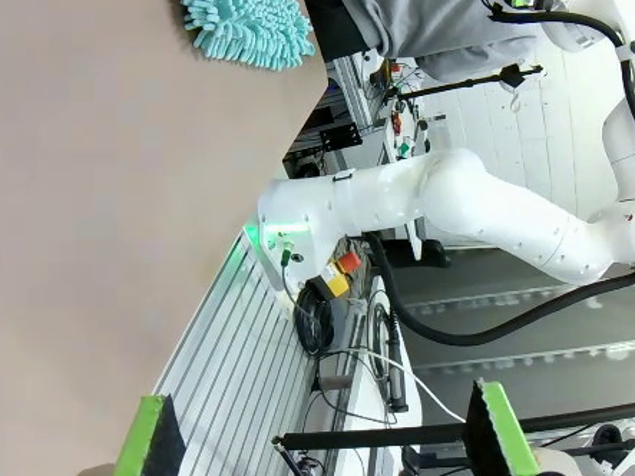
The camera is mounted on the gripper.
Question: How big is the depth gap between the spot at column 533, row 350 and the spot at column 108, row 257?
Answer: 3.0 m

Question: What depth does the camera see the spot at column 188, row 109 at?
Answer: 0.5 m

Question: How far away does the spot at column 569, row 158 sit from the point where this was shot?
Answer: 3.2 m

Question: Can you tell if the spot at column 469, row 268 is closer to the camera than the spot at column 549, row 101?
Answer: no

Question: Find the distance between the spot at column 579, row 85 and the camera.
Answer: 2.9 m

